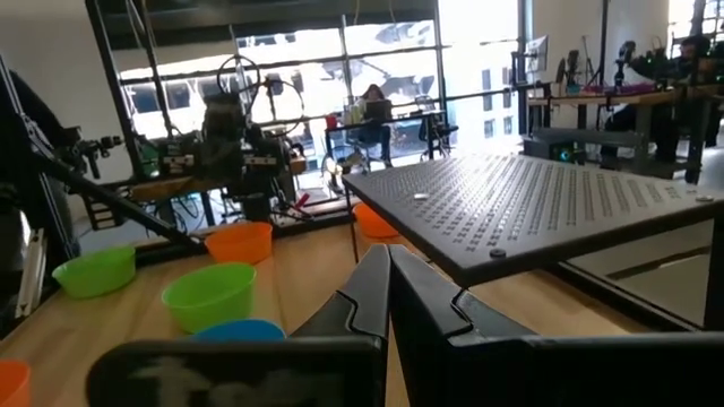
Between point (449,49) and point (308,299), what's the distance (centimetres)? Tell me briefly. The vector from point (449,49) to point (308,299) has a length of 460.1 centimetres.
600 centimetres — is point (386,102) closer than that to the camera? yes
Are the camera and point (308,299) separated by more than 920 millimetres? no
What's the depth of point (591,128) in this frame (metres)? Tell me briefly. The range from the camera to point (591,128) is 3.675 metres.
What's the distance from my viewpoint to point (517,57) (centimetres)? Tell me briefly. Point (517,57) has a depth from the camera of 436.9 centimetres.
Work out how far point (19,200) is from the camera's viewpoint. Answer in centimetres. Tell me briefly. Measured from the camera, point (19,200) is 61.0 centimetres away.
